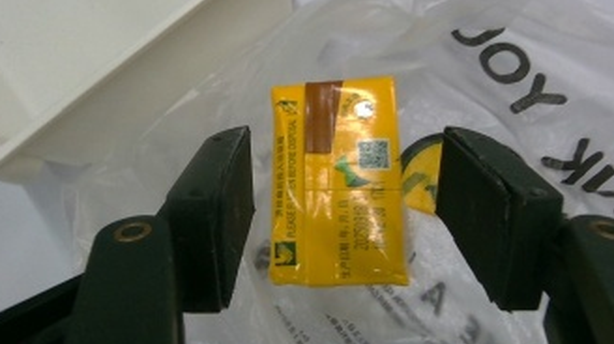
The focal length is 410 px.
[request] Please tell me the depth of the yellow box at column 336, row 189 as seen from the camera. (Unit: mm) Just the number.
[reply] 120
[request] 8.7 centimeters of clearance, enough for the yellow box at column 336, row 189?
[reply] Yes.
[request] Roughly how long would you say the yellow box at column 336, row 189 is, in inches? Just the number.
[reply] 2.4
